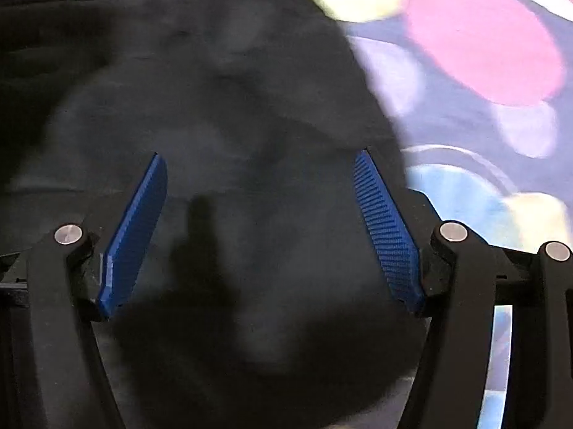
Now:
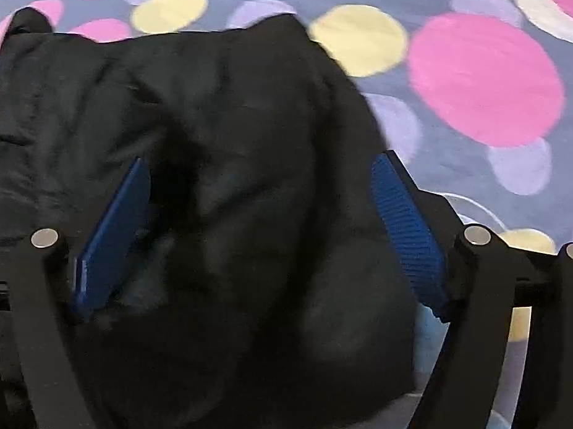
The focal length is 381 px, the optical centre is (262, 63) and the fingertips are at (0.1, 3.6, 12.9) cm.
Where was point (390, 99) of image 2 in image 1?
[389, 45]
